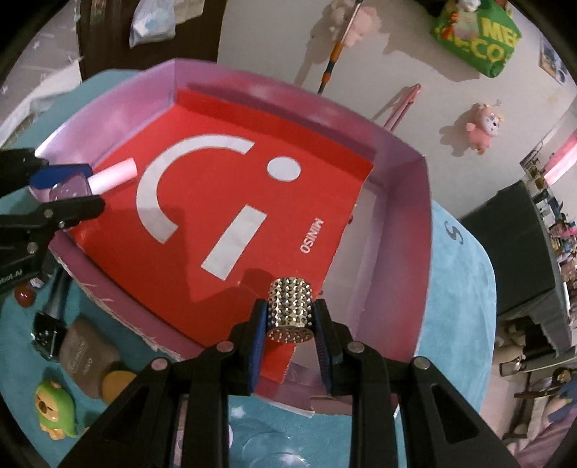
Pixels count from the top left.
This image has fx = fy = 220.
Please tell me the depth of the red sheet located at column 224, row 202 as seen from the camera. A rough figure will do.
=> 18 cm
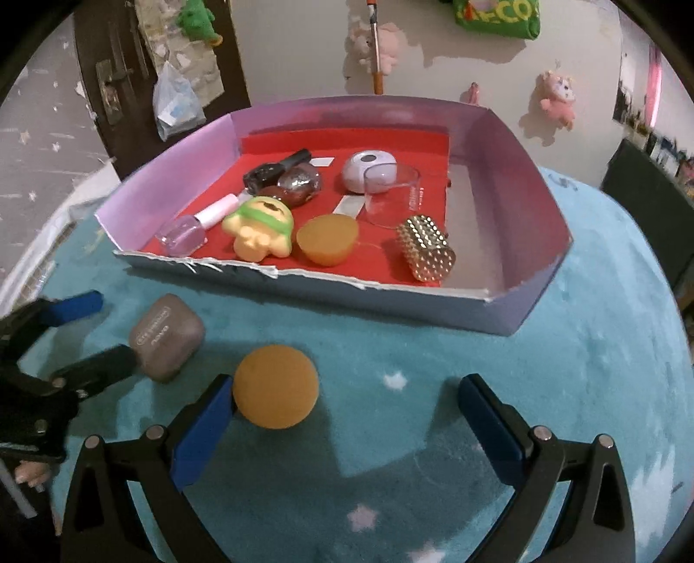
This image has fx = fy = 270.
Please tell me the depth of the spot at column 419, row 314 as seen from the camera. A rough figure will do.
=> 12 cm
